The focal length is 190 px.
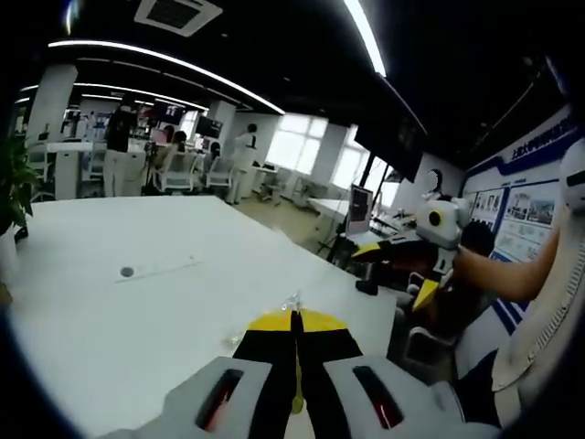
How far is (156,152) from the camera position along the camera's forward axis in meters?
2.077

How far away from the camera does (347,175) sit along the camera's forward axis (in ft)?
15.471

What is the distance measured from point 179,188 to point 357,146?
4.171 m

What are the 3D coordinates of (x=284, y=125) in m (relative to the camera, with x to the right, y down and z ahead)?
(-0.352, -2.858, 5.395)

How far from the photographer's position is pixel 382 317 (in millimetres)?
522

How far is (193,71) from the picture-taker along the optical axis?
325.0cm

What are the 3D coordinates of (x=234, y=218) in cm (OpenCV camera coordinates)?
(-31.3, -0.9, 94.7)

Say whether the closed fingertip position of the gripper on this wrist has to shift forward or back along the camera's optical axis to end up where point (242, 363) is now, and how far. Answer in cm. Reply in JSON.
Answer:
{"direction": "back", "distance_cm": 7.4}

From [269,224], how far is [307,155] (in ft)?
8.946

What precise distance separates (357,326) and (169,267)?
54.2cm

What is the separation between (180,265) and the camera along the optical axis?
0.460 m

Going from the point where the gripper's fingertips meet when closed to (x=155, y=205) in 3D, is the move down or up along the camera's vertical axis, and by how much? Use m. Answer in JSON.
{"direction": "up", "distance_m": 0.119}

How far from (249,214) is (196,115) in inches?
187.48

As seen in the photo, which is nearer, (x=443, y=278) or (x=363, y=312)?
(x=443, y=278)

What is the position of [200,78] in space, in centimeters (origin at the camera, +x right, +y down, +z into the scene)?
(-254.3, -376.4, 364.7)

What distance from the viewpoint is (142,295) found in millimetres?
302

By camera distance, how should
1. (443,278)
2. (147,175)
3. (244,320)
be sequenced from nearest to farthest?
(443,278), (244,320), (147,175)

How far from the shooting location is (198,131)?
2.930 m

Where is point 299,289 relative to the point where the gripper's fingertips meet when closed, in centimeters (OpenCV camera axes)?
(1.2, 16.0, 43.7)

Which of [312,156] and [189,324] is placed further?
[312,156]

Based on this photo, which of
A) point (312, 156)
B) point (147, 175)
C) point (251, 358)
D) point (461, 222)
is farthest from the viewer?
point (312, 156)

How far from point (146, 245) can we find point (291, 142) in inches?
212.86

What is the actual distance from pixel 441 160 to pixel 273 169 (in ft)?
13.939

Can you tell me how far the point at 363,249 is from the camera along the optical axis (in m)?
0.277

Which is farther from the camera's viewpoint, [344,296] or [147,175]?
[147,175]

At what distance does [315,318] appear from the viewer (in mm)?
89

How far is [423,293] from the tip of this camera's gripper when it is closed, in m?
0.163
